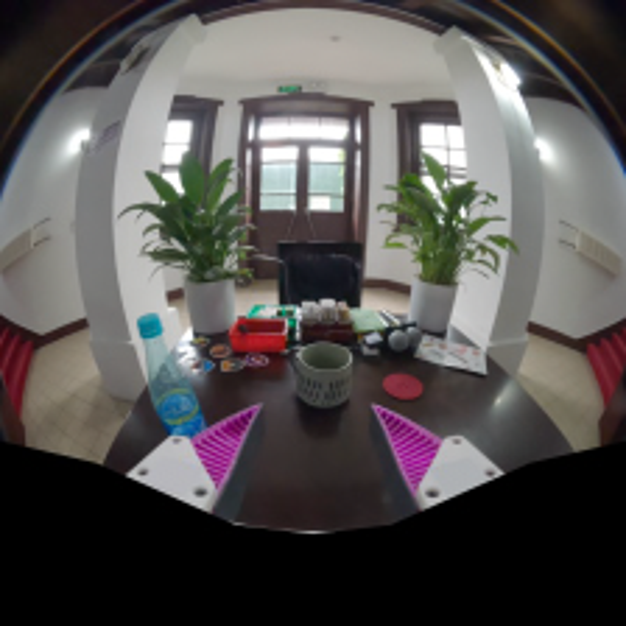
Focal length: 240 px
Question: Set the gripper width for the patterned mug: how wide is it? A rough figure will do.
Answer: about 10 cm

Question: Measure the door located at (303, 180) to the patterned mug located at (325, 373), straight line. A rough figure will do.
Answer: about 353 cm

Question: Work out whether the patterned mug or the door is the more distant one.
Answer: the door

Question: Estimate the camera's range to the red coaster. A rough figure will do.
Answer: about 48 cm

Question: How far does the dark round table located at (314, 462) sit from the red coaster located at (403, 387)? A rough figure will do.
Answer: about 26 cm

